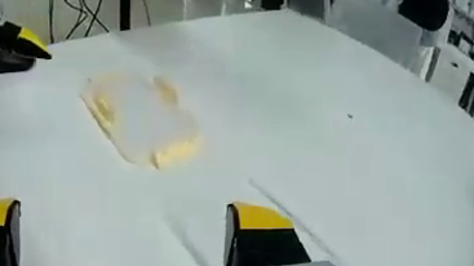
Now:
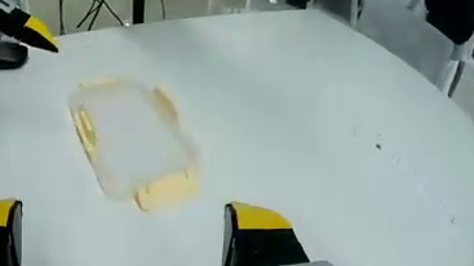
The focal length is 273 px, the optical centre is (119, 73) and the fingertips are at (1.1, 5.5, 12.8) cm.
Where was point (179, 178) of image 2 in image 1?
[186, 145]
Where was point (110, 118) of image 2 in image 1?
[122, 100]
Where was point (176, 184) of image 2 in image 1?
[184, 149]
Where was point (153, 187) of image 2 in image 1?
[166, 149]
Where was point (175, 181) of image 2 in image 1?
[183, 147]
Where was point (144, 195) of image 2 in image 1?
[160, 156]
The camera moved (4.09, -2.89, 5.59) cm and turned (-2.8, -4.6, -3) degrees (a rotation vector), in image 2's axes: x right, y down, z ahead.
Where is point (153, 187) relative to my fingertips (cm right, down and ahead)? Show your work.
Match in image 1: (166, 149)
Lens distortion: too large to triangulate
Estimated depth ≈ 23.2 cm
Right of the camera ≈ 3.1 cm
Down from the camera ≈ 10.5 cm
Offset = (right, down, depth) - fingertips = (3.1, 10.5, 23.2) - (1.1, 5.5, 12.8) = (2.0, 5.0, 10.4) cm
Between the fingers? no
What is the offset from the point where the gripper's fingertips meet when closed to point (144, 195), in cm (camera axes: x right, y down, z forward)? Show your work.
Match in image 1: (160, 156)
Lens distortion: too large to triangulate
Estimated depth ≈ 22.9 cm
Right of the camera ≈ 2.3 cm
Down from the camera ≈ 11.1 cm
Offset = (right, down, depth) - fingertips = (2.3, 11.1, 22.9) - (1.1, 5.5, 12.8) = (1.2, 5.6, 10.1) cm
Between the fingers? no
